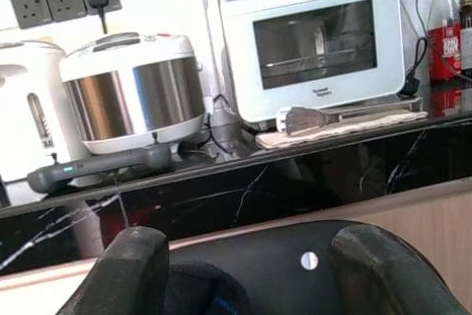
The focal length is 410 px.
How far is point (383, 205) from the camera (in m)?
0.551
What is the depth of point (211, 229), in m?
0.537
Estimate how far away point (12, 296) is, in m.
0.568
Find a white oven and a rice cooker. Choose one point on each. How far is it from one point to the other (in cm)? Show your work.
White oven: at (314, 42), depth ≈ 69.3 cm
Rice cooker: at (134, 91), depth ≈ 63.6 cm
Difference in the image plane ≈ 30.9 cm
Depth difference = 69.3 - 63.6 = 5.7 cm
Distance = √(difference in the image plane² + depth difference²) = √(30.9² + 5.7²) = 31.4 cm
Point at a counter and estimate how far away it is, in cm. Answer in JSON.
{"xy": [233, 187], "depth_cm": 52.6}
